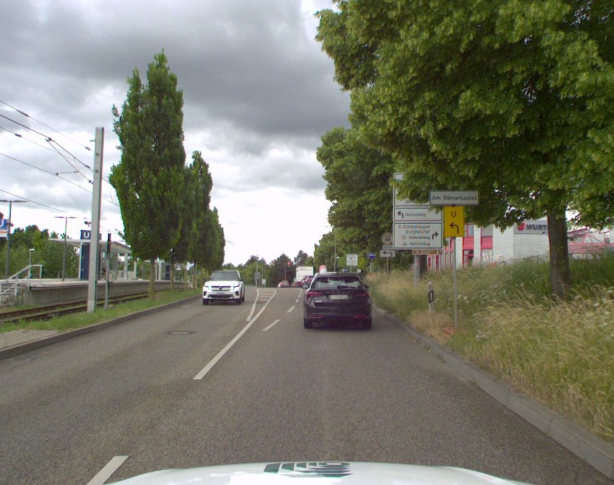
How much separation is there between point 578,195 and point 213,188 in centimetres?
3635

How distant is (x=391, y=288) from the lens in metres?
18.4

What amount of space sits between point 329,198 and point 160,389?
21.9 m

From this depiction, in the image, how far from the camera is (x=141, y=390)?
6.63m

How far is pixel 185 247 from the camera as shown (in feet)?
102

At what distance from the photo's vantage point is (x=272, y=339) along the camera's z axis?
11.3m

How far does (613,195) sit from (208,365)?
6.92 meters

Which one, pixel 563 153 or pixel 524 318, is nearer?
pixel 524 318

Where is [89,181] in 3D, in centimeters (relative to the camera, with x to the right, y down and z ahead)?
(-913, -247, 2183)

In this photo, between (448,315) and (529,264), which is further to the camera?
(529,264)

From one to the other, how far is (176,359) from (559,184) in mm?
6950

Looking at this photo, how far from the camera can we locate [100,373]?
7.74 metres

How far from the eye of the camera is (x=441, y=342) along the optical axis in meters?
9.60

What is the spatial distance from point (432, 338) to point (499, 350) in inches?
133

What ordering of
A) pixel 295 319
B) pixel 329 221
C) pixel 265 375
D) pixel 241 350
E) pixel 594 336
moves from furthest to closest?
pixel 329 221
pixel 295 319
pixel 241 350
pixel 265 375
pixel 594 336

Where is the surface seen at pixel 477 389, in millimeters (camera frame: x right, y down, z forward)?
(2133, 1827, 6524)

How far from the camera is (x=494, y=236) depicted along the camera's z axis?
55.6m

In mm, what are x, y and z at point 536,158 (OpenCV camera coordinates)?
(4440, -1597, 10257)

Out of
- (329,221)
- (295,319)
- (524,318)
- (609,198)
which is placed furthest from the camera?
(329,221)

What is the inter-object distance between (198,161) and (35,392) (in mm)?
37315

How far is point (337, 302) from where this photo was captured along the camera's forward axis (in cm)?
1234

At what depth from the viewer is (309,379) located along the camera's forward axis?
7057 millimetres

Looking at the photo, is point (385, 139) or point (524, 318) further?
point (385, 139)
